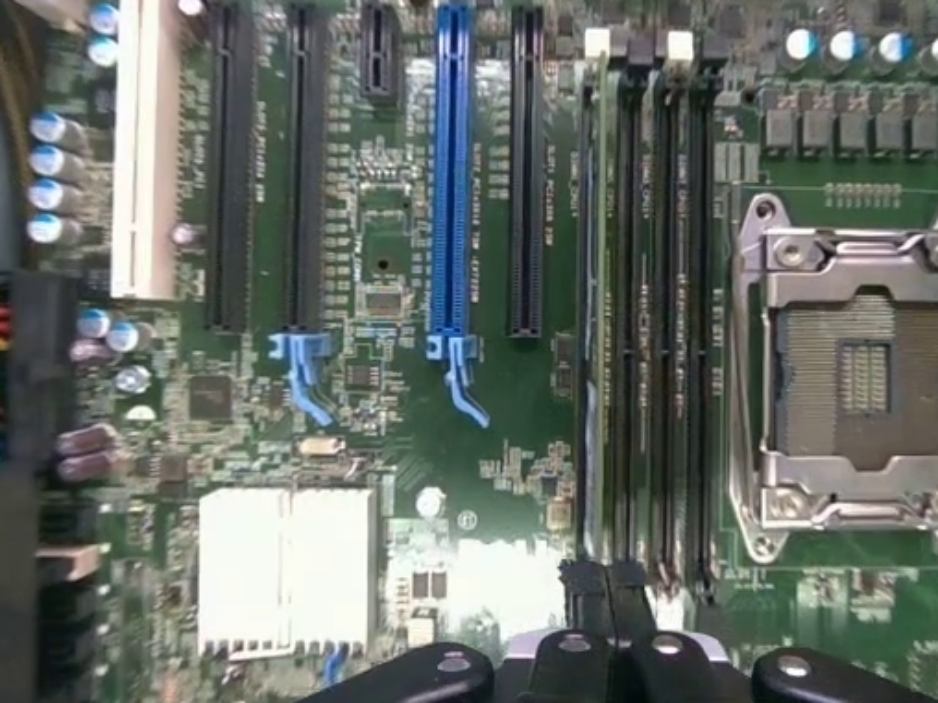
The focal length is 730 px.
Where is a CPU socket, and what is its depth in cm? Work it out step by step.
Pixel: (866, 375)
Edges: (874, 231), (874, 528)
Size in pixels = 528 - 231 = 297 px
True size ≈ 8.2 cm
Depth = focal length * true size / size in pixels = 730 * 8.2 / 297 = 20.2 cm
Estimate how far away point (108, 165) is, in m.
0.200
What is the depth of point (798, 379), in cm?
20.2
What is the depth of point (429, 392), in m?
0.202
